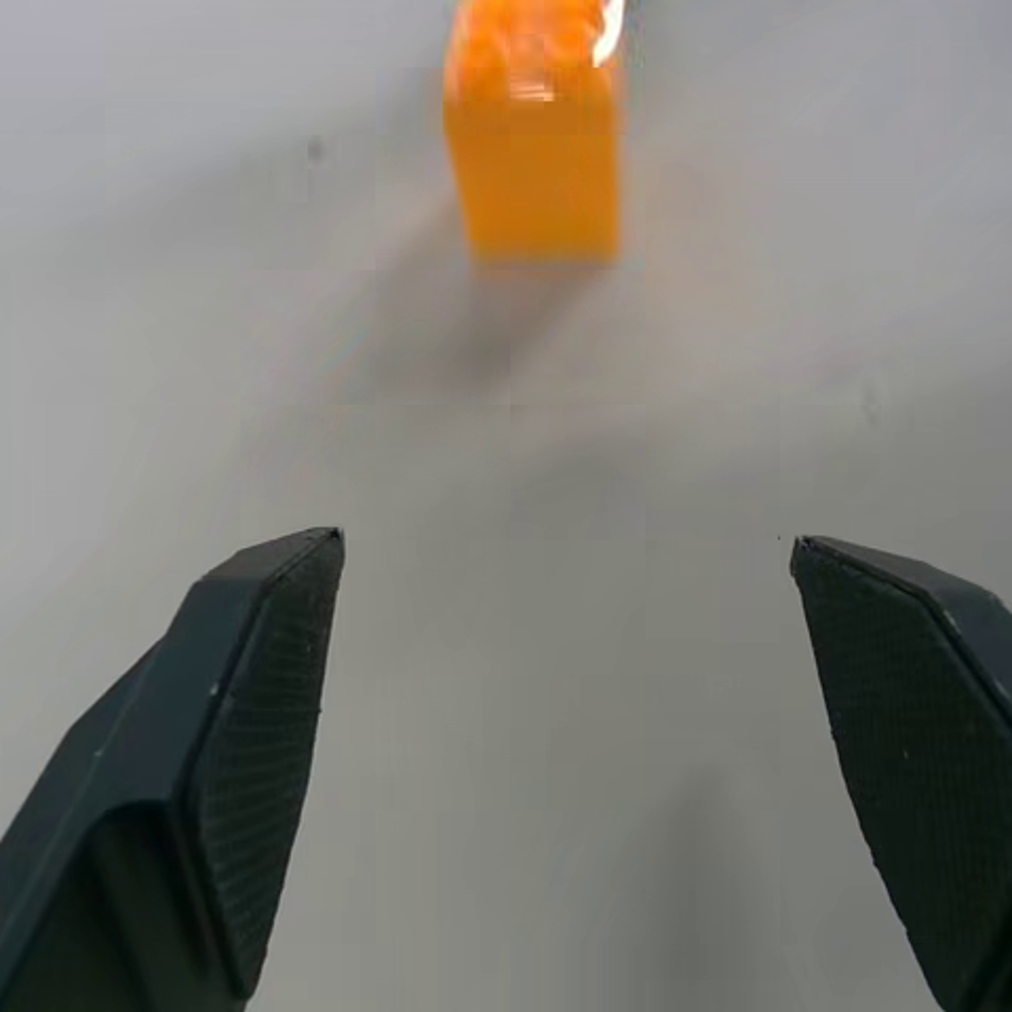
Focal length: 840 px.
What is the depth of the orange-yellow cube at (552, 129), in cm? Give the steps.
Physical span ~ 3.4 cm
Edges: (442, 128), (617, 131)
Apparent span = sqrt((617 - 442)**2 + (131 - 128)**2) = 175 px
Distance = focal length * physical span / apparent span = 840 * 3.4 / 175 = 16.3 cm
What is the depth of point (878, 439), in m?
0.15
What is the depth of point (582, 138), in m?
0.16
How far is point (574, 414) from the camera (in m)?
0.17
